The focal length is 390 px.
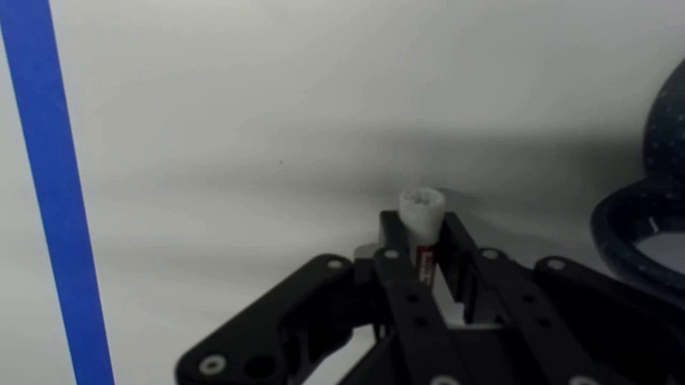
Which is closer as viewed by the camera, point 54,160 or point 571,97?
point 571,97

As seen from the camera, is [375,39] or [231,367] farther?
[375,39]

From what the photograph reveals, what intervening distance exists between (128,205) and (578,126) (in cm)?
20.0

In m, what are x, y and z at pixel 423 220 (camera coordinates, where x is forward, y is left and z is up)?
(0.150, -0.030, -0.010)

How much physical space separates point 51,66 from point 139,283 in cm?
10.6

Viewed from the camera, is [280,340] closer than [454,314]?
Yes

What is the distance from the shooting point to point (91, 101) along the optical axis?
0.551 feet

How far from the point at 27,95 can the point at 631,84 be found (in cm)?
24.8

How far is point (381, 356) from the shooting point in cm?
8.6

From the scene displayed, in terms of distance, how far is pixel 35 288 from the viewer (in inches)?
8.00

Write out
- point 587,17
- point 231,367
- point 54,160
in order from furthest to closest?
point 54,160
point 587,17
point 231,367

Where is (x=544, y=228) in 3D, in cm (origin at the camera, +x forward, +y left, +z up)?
(17.4, -8.9, -1.5)

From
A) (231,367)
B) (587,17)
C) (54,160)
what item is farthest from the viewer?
(54,160)

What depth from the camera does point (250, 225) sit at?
183 millimetres

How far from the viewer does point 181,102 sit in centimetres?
16.5

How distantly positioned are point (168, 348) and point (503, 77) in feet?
0.69

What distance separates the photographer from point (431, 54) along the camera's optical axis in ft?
0.50

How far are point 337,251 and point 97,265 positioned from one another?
12.1 centimetres

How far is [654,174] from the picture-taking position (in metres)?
0.15

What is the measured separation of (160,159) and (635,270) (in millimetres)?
186

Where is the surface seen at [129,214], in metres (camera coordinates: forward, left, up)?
(0.185, 0.101, -0.010)

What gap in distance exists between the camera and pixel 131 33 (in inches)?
6.20

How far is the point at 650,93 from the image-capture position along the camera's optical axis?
0.501ft
